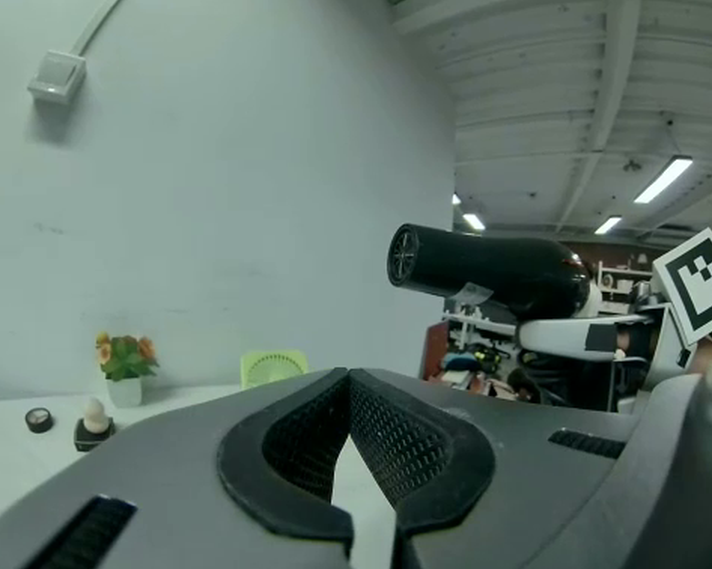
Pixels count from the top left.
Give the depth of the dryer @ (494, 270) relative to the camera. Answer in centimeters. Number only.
15.2
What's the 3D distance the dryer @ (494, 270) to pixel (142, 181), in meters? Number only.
0.553
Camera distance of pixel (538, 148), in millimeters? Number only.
1956
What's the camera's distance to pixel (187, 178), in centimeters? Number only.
36.5
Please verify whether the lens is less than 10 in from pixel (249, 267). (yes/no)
No.
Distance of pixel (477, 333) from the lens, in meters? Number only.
3.908
